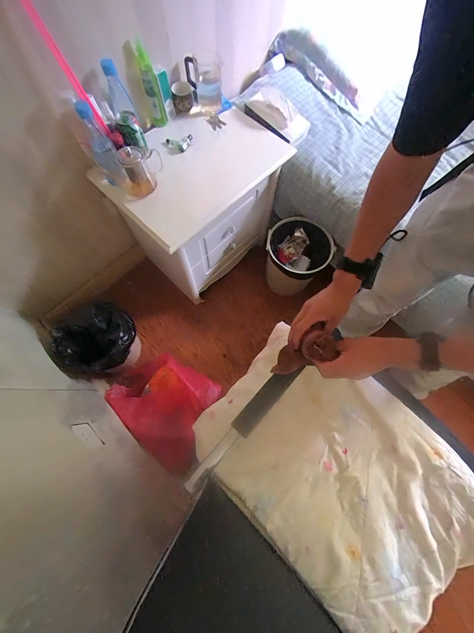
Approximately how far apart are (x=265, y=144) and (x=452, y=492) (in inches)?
40.94

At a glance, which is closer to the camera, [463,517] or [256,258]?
[463,517]

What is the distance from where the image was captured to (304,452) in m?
0.557

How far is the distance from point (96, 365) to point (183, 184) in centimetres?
71.6

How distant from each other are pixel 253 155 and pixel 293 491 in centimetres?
94.9

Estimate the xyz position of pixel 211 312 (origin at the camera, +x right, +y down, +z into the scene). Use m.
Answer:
(-0.123, -0.018, 1.179)

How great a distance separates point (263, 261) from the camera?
3.933ft

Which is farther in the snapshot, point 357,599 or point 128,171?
point 128,171

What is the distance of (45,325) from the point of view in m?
0.850

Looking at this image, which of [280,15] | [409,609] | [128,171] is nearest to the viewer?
[409,609]

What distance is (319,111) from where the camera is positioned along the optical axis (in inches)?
34.24

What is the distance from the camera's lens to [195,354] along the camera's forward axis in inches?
45.16

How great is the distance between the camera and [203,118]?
2.603 ft

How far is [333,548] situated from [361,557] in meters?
0.053

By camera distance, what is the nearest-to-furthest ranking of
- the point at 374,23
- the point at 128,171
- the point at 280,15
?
the point at 128,171, the point at 280,15, the point at 374,23

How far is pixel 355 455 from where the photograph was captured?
55.5 cm

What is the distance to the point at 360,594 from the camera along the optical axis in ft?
1.574

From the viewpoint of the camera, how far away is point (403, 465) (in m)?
0.596

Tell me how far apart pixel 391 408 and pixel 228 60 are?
1109mm

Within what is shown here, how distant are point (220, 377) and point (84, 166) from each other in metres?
0.928

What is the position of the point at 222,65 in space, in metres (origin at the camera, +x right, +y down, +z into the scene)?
(-0.045, -0.773, 0.766)

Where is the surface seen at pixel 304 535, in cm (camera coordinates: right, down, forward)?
(13.8, 45.0, 51.0)

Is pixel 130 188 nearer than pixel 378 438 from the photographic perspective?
No
